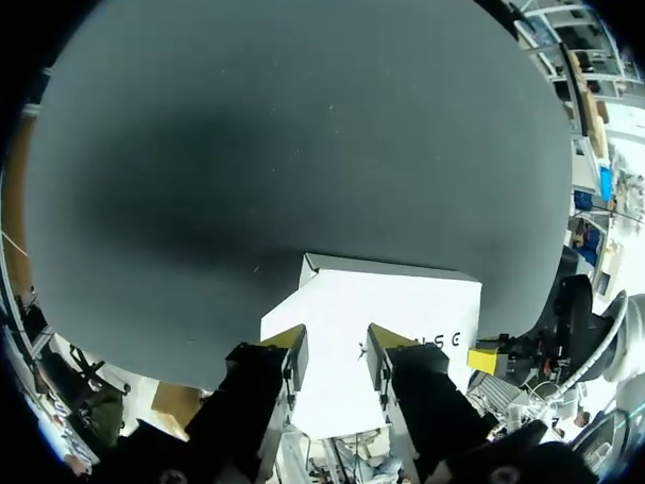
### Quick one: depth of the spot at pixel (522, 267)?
29.6 centimetres

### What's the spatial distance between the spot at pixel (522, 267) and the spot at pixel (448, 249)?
23.7 centimetres

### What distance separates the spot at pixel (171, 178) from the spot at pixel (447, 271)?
30.2 centimetres

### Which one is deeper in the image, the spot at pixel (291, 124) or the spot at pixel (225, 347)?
The spot at pixel (225, 347)

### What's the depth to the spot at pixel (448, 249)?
23.6 centimetres

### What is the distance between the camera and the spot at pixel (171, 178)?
15.6 centimetres

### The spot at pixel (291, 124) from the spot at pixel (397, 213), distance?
12.9 centimetres

